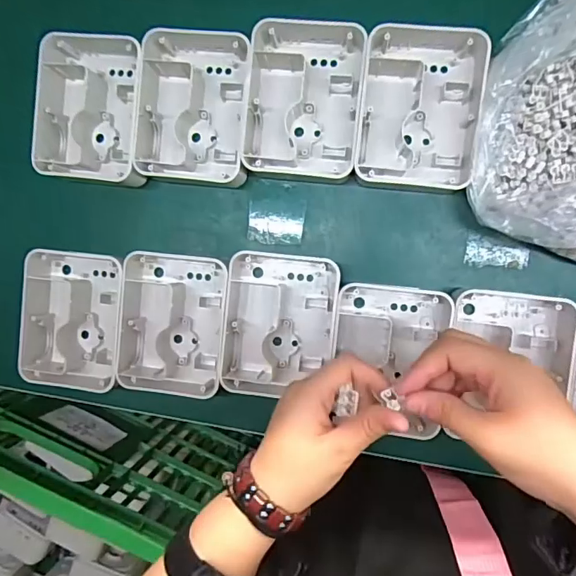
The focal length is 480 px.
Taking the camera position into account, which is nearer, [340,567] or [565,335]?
[340,567]

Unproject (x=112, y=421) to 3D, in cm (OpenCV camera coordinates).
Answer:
(-21.8, 16.6, 59.7)

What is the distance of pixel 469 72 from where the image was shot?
0.415 meters

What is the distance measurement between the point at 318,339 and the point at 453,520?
18.1 cm

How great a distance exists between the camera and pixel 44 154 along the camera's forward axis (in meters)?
0.439

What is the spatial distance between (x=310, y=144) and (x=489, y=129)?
0.149 metres

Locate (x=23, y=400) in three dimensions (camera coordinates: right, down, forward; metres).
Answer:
(-0.322, 0.137, 0.584)

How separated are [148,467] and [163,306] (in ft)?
0.664

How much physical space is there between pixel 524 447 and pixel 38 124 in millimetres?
456

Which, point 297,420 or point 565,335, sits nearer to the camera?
point 297,420

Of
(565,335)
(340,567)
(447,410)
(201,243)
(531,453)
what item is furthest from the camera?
(201,243)

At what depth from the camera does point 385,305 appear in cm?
44.3

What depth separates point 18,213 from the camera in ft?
1.780

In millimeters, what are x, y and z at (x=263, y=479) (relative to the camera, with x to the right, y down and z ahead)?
(-15, 114, 285)

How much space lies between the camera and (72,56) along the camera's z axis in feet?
1.491

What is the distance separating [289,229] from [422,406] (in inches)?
9.08

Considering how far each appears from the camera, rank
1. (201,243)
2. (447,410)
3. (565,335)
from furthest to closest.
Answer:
(201,243) > (565,335) > (447,410)

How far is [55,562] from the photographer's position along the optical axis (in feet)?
2.785

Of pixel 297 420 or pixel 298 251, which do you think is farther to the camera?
pixel 298 251

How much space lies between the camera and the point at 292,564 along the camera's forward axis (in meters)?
0.319

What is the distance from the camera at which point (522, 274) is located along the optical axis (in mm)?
430

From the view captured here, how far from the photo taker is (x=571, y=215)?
13.98 inches

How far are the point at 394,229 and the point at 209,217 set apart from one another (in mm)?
179
